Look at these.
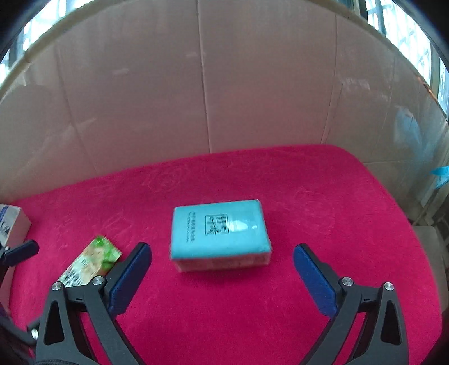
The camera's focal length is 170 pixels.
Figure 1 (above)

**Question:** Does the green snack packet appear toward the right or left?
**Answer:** Left

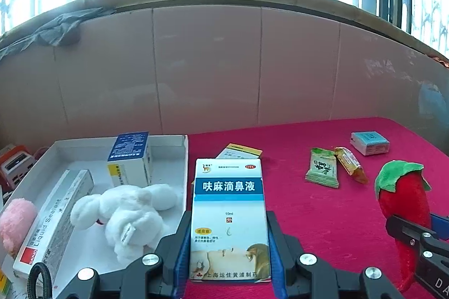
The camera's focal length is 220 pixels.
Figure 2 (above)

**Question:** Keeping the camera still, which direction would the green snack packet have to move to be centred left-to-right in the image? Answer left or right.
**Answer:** Left

